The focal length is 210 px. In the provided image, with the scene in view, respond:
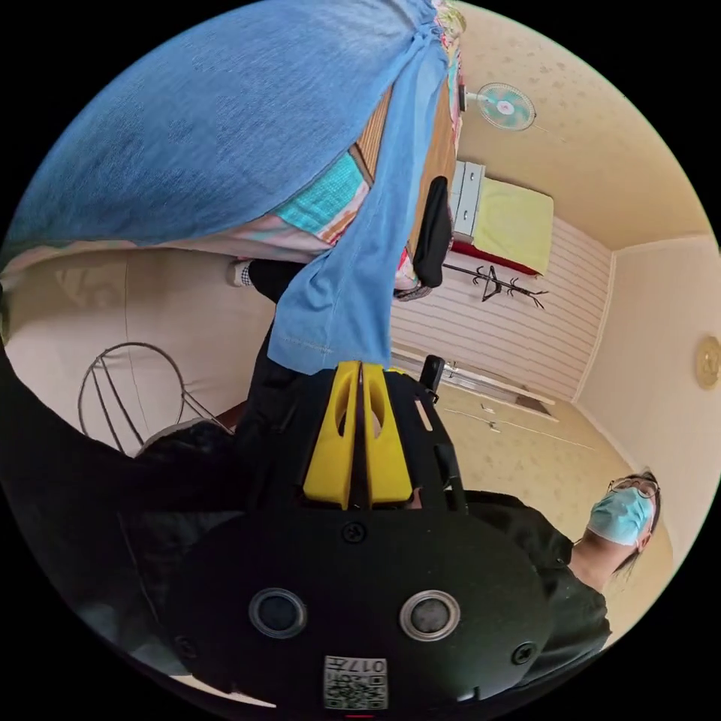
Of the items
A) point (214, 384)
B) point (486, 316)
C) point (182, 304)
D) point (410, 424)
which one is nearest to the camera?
point (410, 424)

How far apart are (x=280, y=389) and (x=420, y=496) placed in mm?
304

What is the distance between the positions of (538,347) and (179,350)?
3249 mm

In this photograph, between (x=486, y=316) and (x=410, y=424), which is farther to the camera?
(x=486, y=316)

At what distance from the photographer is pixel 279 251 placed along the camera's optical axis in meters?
0.284

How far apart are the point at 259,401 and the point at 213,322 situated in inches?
25.77

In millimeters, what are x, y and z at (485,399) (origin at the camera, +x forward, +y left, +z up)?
(1821, -1158, -286)

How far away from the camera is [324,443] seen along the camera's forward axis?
0.077 metres

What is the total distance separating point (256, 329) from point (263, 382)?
78.3cm

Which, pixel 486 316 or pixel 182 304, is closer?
pixel 182 304

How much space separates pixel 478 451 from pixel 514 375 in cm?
179.9

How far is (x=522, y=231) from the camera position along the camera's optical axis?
1.555 m

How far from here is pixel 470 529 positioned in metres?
0.045

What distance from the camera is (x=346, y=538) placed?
46 mm

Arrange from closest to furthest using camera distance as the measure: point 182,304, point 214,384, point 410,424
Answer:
1. point 410,424
2. point 182,304
3. point 214,384

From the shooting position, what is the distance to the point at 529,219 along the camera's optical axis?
1.475 m

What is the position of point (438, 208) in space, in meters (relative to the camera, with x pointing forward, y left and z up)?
(0.593, -0.264, 0.562)

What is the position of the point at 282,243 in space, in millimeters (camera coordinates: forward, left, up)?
(223, 100, 153)

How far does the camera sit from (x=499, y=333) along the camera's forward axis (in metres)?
2.266

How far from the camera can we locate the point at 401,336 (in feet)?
8.976

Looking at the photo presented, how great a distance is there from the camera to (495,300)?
2.161m

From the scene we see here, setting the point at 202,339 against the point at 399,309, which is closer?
the point at 202,339

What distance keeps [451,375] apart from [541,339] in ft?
4.526
